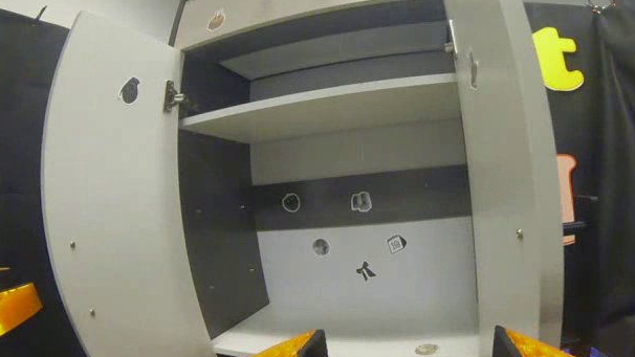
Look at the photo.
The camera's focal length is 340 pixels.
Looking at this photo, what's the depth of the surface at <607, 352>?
25.6 in from the camera.
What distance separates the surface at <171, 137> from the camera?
Roughly 22.9 in.
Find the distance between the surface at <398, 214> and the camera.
That's 29.1 in.
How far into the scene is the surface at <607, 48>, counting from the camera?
About 30.7 in.
